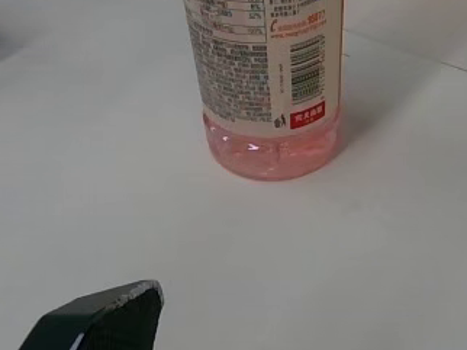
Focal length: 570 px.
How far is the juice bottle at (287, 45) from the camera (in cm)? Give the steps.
Real size ~ 5.7 cm
Opposite edges: (192, 45), (341, 45)
Apparent size = 341 - 192 = 149 px
Distance = focal length * real size / apparent size = 570 * 5.7 / 149 = 21.8 cm
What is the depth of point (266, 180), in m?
0.256
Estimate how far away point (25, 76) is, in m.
0.317
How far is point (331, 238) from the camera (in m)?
0.234
